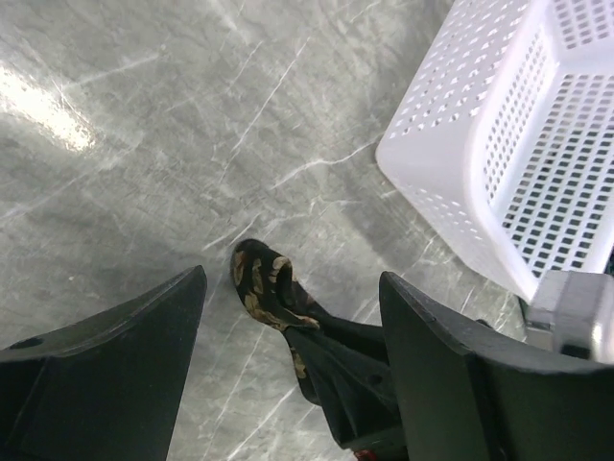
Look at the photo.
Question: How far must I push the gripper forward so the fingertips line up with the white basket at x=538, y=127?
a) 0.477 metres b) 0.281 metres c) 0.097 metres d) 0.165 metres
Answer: b)

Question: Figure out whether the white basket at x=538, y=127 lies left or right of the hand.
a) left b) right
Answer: b)

